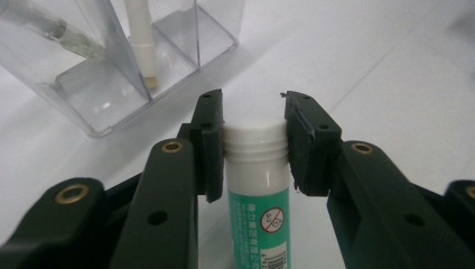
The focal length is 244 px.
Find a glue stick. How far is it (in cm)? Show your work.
Position in the image: (258, 190)
Endpoints: (228, 197), (287, 193)
Size in the image = √((287 - 228)² + (197 - 193)²) = 59 px
True size ≈ 2.5 cm
Depth = focal length × true size / size in the image = 244 × 2.5 / 59 = 10.3 cm
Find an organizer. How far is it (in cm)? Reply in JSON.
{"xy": [168, 68], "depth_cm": 16.9}
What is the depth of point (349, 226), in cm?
7.2
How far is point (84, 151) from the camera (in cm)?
14.6
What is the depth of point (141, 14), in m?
0.106
